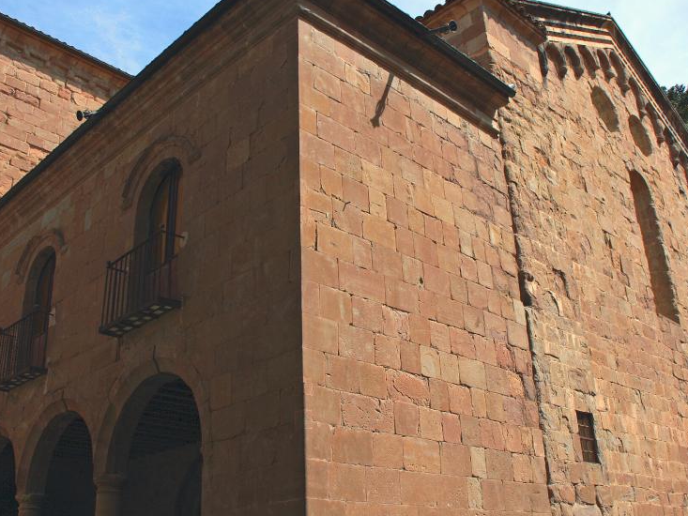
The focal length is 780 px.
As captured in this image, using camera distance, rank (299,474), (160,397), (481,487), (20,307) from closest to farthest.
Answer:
(299,474), (481,487), (160,397), (20,307)

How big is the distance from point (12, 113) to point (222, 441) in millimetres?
11425

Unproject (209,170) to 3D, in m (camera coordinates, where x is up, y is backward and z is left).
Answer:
(0.90, -7.89, 1.37)

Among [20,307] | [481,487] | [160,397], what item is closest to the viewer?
[481,487]

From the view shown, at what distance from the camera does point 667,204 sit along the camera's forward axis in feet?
45.5

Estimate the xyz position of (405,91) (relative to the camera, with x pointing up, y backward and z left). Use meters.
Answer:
(1.87, -8.67, -0.69)

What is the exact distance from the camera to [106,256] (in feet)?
30.1

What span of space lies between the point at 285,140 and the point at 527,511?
171 inches

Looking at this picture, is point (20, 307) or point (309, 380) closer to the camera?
point (309, 380)

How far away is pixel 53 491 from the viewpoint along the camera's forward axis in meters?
13.5

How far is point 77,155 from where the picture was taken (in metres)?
10.1

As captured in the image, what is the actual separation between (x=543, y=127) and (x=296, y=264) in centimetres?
578

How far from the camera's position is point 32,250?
10959mm

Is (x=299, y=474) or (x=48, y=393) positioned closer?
(x=299, y=474)

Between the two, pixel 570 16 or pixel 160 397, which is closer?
pixel 160 397

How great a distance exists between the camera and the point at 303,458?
5.86 metres

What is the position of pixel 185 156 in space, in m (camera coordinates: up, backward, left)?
(1.09, -8.31, 1.70)

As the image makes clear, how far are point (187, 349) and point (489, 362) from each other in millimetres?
3070

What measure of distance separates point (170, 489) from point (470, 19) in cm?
822

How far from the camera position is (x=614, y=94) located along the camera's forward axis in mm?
13499

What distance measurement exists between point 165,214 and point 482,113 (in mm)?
4112

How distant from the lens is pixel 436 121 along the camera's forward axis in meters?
8.92

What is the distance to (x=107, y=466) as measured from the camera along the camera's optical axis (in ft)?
26.0
